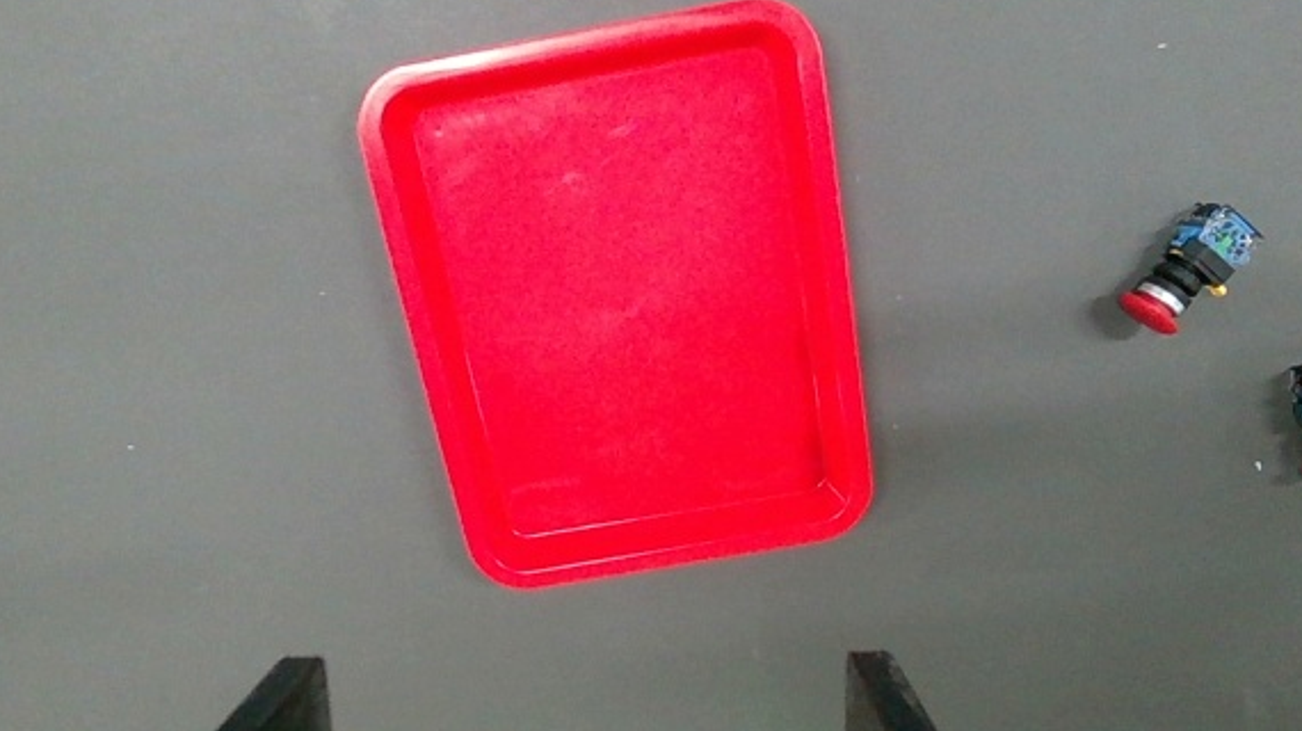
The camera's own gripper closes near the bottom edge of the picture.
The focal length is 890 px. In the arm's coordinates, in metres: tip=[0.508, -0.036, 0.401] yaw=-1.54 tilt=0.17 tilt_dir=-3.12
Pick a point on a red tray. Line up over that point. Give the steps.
Red tray: at (617, 288)
Going straight down, the gripper lands at: (630, 310)
Offset right in the picture: about -0.008 m
Offset up in the picture: about 0.014 m
Picture right, in the arm's axes = (cos(yaw), sin(yaw)) = (cos(-1.54), sin(-1.54)) = (0.031, -1.000)
Picture up, in the arm's axes = (-sin(yaw), cos(yaw)) = (1.000, 0.031)
Move = offset right * picture right + offset up * picture up = -0.008 * (0.031, -1.000) + 0.014 * (1.000, 0.031) = (0.014, 0.008) m
Goal = tip + move = (0.508, -0.036) + (0.014, 0.008) = (0.522, -0.028) m
Distance to move = sqrt(0.014^2 + 0.008^2) = 0.016 m
Lined up to begin with (within 0.02 m)? 0.016 < 0.02, so yes
